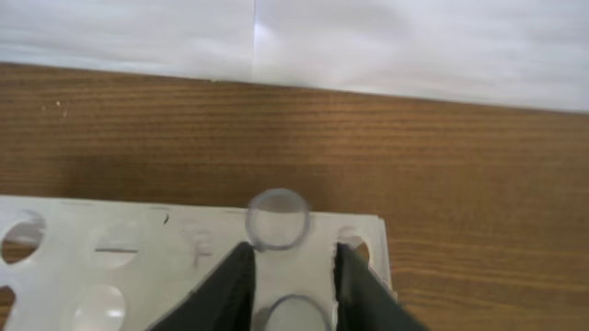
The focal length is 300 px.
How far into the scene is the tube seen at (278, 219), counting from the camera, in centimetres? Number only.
12
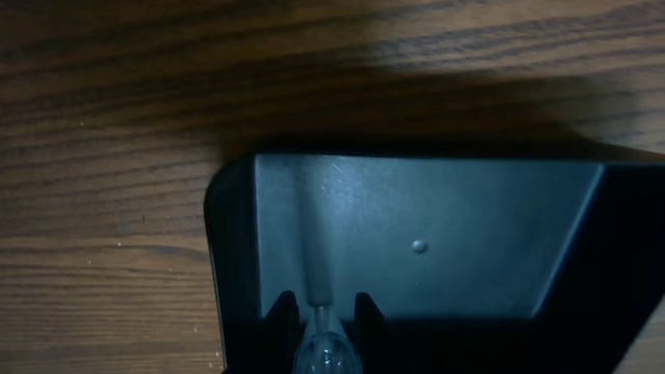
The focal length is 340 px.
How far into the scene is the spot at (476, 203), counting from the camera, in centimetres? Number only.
16
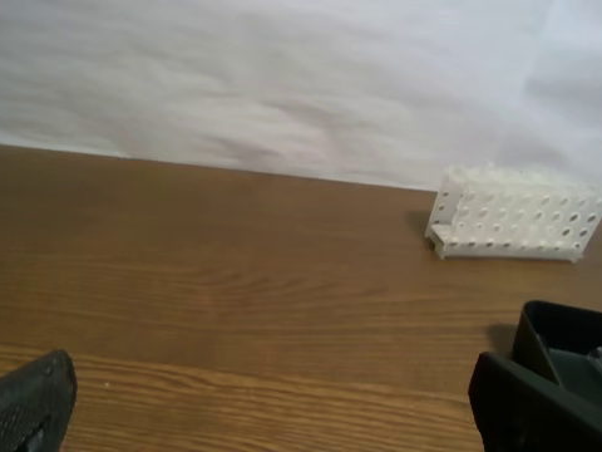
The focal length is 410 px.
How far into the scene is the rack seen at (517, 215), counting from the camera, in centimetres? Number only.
46
